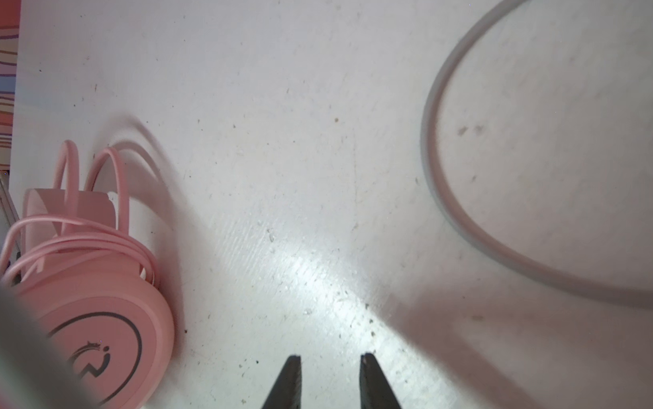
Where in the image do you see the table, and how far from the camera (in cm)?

(294, 143), 13.9 centimeters

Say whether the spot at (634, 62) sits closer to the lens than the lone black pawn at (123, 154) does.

I can't answer that: there isn't a lone black pawn in the photo.

